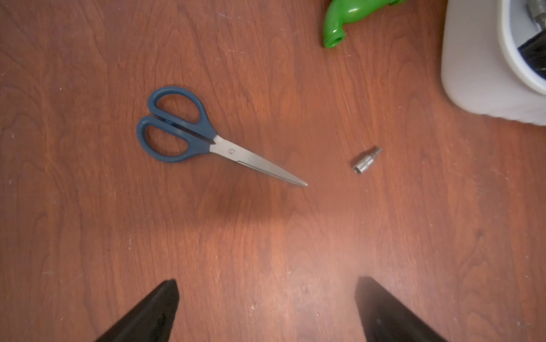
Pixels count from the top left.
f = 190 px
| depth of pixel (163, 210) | 0.185 meters |
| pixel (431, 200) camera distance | 0.195 meters |
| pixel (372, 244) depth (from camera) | 0.191 meters |
